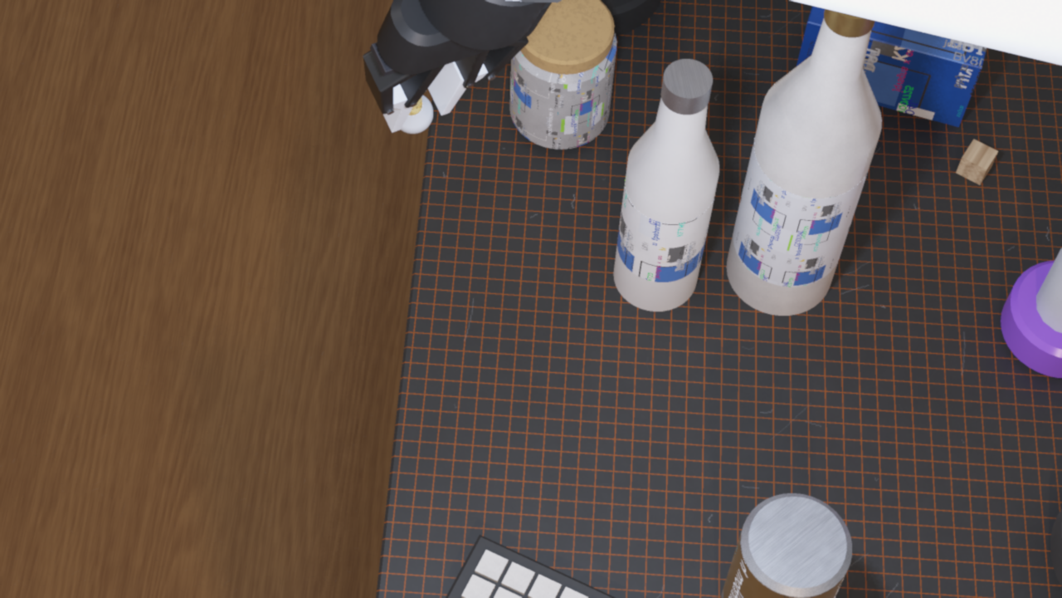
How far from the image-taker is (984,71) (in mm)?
1411

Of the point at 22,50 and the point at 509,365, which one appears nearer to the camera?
the point at 509,365

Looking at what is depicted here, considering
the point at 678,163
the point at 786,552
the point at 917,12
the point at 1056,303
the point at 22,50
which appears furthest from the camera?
the point at 22,50

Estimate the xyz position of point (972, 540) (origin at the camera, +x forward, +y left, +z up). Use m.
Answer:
(1.212, -0.293, -0.160)

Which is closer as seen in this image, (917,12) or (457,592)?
(917,12)

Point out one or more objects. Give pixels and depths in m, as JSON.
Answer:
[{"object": "bottle", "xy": [806, 173], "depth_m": 1.145}, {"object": "cube", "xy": [976, 162], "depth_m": 1.343}]

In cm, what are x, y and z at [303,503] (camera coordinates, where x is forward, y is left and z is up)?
(221.9, 27.7, -24.8)

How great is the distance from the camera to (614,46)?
1.303m

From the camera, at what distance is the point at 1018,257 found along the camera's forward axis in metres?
1.326

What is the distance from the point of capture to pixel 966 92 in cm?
134.7

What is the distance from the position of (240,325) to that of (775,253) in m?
1.236

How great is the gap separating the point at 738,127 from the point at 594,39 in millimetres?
156

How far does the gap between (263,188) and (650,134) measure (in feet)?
4.461

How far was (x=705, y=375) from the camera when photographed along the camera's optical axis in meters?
1.270

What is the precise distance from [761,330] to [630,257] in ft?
0.372

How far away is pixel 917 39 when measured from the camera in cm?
133.2

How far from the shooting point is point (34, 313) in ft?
7.684

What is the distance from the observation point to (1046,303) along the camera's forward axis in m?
1.247
